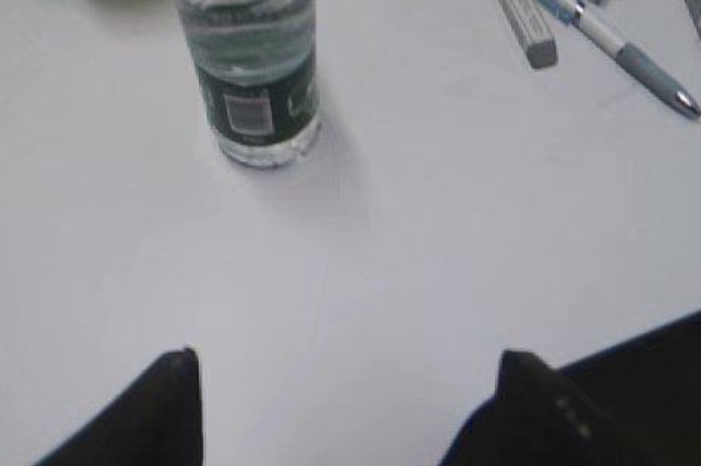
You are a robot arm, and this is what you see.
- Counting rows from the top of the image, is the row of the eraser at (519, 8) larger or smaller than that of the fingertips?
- Smaller.
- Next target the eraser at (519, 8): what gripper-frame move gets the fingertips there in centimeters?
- Right: 10.8cm; up: 2.7cm; forward: 35.3cm.
